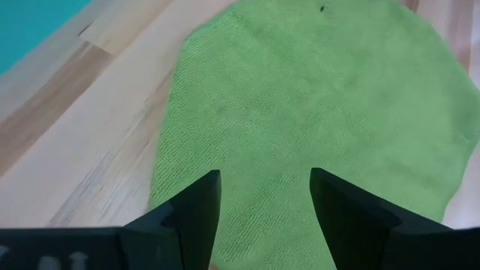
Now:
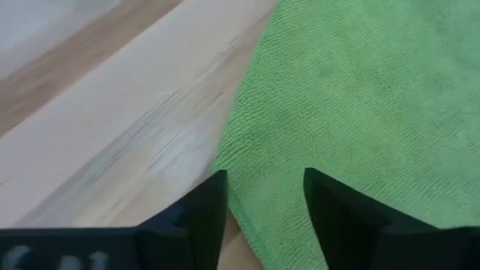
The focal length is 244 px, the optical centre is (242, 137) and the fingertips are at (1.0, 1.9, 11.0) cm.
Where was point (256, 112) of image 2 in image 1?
[176, 154]
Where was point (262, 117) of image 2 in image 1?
[182, 156]
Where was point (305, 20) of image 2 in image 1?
[198, 75]
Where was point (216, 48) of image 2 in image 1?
[134, 109]
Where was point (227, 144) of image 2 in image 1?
[159, 184]
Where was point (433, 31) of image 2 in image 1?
[287, 63]
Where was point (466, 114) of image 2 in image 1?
[321, 114]
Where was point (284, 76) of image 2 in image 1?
[192, 120]
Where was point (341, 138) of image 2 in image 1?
[243, 154]
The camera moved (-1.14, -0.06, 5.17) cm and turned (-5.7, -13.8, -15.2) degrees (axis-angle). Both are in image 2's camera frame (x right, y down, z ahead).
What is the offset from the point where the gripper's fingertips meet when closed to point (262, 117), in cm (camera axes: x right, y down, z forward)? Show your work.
Match in image 1: (182, 156)
Lens distortion: small
With the camera's turn undone = (182, 156) rotated by (5.7, 13.8, 15.2) degrees = (242, 123)
Parallax in x = 242 - 262 = -20 px
Pixels from centre = 242 - 242 = 0 px
Depth = (focal length × move right - pixels from centre × move ahead) / parallax = (244 × (-1.14) - 0 × 5.17) / (-20) = (-278.16 - 0) / (-20) = -278.16 / (-20) = 13.9 cm
Right of the camera = (x - centre x) × depth / focal length = (262 - 242) × 13.9 / 244 = 1.1 cm
Down from the camera = (y - centre y) × depth / focal length = (117 - 137) × 13.9 / 244 = -1.1 cm
From the fingertips = (right, down, depth) - fingertips = (1.1, -1.1, 13.9) - (1.0, 1.9, 11.0) = (0.1, -3.0, 2.9) cm
Between the fingers? no
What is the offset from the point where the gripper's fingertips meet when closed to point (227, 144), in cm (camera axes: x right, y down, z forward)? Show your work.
Match in image 1: (159, 184)
Lens distortion: small, but the shift is too small to rely on once the turn is undone
Depth by eye ≈ 13.7 cm
Right of the camera = (x - centre x) × depth / focal length = (227 - 242) × 13.7 / 244 = -0.8 cm
Down from the camera = (y - centre y) × depth / focal length = (144 - 137) × 13.7 / 244 = 0.4 cm
From the fingertips = (right, down, depth) - fingertips = (-0.8, 0.4, 13.7) - (1.0, 1.9, 11.0) = (-1.8, -1.5, 2.7) cm
Between the fingers? no
